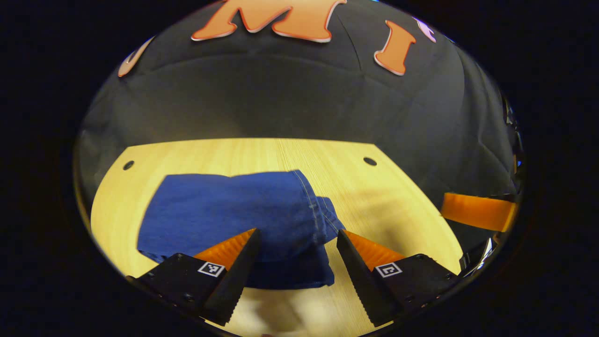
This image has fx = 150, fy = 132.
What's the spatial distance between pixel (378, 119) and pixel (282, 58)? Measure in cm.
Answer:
Just about 32.3 centimeters.
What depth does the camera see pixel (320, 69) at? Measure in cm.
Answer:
Close to 26.0 centimeters.
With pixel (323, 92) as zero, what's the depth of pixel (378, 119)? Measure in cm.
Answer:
Pixel (378, 119) is 6.4 centimeters farther back.
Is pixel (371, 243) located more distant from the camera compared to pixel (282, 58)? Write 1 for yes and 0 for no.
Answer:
0
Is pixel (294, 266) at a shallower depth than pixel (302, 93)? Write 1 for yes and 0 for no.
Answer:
1
